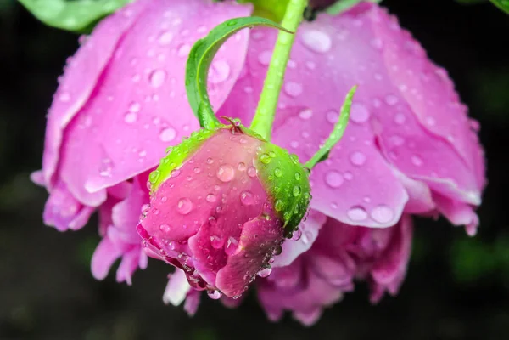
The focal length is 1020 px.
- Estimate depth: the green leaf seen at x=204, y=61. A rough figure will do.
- 19 centimetres
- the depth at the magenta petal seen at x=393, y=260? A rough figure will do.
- 27 centimetres
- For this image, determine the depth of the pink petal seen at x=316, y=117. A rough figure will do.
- 23 centimetres
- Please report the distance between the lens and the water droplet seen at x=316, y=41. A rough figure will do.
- 25 centimetres
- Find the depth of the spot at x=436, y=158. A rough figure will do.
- 24 centimetres
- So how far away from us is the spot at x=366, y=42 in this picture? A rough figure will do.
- 25 centimetres
